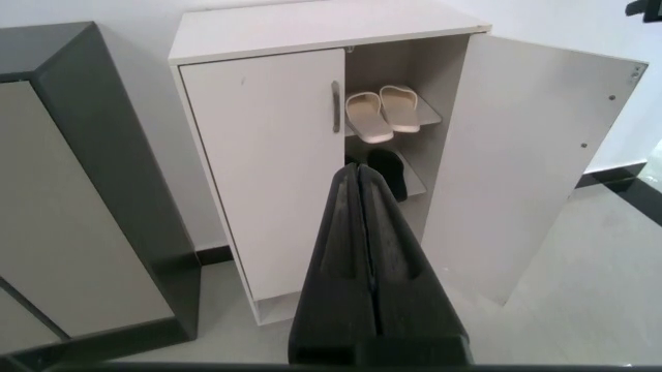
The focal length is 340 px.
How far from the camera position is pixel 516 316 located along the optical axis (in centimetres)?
98.3

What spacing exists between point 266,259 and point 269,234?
3.33 inches

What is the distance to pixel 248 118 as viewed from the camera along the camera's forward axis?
0.553m

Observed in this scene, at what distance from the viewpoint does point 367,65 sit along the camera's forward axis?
83.2 centimetres

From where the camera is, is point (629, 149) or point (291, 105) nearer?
point (291, 105)

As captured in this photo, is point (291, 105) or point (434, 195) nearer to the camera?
point (291, 105)

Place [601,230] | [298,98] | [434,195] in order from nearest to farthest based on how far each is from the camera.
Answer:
[298,98], [434,195], [601,230]

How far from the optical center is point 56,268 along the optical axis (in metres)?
0.656

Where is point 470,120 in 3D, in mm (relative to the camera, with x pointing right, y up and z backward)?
(273, 137, -658)

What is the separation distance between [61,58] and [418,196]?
78.9cm

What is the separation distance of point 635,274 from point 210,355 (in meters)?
1.342

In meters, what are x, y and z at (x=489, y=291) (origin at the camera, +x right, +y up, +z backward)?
(0.402, -0.257, -0.847)

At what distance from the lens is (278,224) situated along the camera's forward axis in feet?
2.346

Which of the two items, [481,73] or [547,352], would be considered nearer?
[481,73]

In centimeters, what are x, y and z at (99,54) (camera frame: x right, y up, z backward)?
(-44.6, 26.3, -64.6)

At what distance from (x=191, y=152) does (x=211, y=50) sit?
42.2 cm

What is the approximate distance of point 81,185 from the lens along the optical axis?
56.1cm

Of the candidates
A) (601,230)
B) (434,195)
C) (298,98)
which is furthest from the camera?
(601,230)

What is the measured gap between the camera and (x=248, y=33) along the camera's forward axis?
0.550 meters

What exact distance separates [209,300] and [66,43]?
749 mm

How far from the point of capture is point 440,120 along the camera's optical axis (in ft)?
2.362

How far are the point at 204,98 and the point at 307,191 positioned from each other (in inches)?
10.29

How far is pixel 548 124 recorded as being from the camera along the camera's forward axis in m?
0.576
